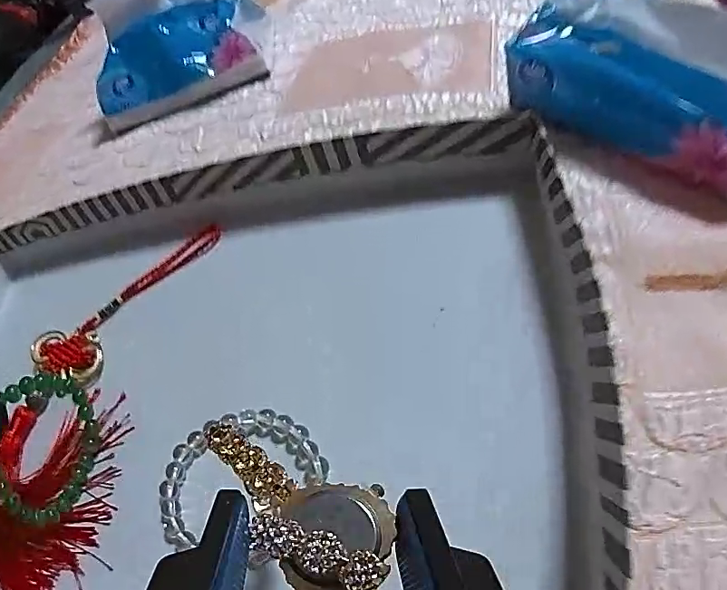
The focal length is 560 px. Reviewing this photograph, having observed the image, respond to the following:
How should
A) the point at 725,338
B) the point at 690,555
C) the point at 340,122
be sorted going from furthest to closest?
1. the point at 340,122
2. the point at 725,338
3. the point at 690,555

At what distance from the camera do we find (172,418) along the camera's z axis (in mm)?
219

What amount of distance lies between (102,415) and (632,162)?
0.917 ft

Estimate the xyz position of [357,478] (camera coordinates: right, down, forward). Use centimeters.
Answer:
(-0.1, 6.3, 18.5)

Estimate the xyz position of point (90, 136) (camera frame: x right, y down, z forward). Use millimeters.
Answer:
(-222, -139, 414)

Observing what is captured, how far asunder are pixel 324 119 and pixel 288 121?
2.5 centimetres

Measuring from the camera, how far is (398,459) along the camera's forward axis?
18.7 cm

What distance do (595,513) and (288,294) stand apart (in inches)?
6.14

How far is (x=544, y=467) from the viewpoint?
0.173 m

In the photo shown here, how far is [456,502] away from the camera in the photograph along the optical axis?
173 millimetres

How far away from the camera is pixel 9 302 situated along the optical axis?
0.993 feet

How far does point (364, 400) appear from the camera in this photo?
204 mm

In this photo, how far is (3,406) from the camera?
17.2 centimetres

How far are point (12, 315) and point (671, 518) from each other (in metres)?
0.352

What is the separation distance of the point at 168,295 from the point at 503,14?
311mm

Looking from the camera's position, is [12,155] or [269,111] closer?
[269,111]

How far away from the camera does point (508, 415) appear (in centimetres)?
18.7

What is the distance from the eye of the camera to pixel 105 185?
14.00 inches

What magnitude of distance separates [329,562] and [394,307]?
12.1 centimetres

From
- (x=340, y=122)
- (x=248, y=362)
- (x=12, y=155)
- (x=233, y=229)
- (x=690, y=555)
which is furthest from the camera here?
(x=12, y=155)

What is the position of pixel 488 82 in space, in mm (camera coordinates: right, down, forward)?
(76, -129, 315)

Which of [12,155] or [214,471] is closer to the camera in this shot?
[214,471]

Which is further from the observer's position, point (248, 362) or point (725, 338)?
point (248, 362)
